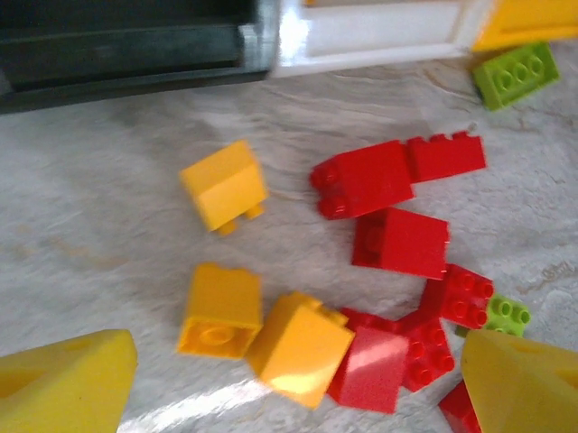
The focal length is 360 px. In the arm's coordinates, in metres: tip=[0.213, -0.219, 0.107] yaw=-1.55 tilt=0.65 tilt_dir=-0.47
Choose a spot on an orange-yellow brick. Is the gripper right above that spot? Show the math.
Orange-yellow brick: pixel (298, 347)
Spot straight below the gripper: (249, 313)
Gap right in the picture ≈ 0.022 m
Gap up in the picture ≈ -0.015 m
Picture right, in the arm's axes = (cos(yaw), sin(yaw)) = (cos(-1.55), sin(-1.55)) = (0.021, -1.000)
Picture up, in the arm's axes = (-sin(yaw), cos(yaw)) = (1.000, 0.021)
Move = gap right × picture right + gap up × picture up = 0.022 × (0.021, -1.000) + (-0.015) × (1.000, 0.021) = (-0.015, -0.022) m
Target = tip + move = (0.213, -0.219) + (-0.015, -0.022) = (0.198, -0.241) m
Length of the move = √((-0.015)² + (-0.022)²) = 0.027 m
Lined up (within 0.02 m)? 0.027 ≥ 0.02, so no
